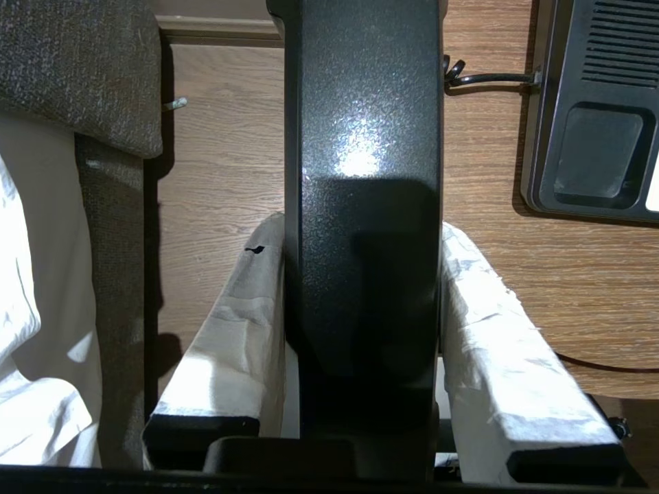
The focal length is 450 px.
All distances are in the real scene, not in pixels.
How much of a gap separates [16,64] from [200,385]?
398mm

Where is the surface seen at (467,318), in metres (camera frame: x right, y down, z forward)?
(0.023, 0.012, 0.077)

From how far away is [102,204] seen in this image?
0.576 meters

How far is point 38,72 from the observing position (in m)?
0.374

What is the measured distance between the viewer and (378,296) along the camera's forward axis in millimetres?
88

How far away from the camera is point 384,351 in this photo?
0.290 ft

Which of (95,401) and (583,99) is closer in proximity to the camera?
(583,99)

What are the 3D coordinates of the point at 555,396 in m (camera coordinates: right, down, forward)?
(0.030, 0.020, 0.060)

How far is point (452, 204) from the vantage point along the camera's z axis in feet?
1.039

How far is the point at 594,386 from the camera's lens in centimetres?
30.7

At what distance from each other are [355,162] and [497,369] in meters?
0.046

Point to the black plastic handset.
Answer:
(360, 138)

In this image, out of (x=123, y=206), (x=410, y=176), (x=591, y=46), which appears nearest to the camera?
(x=410, y=176)

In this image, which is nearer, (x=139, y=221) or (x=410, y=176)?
(x=410, y=176)

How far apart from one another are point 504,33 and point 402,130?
274 mm

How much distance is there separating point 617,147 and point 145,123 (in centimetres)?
59.9

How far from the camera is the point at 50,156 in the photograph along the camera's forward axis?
44.2cm

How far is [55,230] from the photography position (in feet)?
1.492
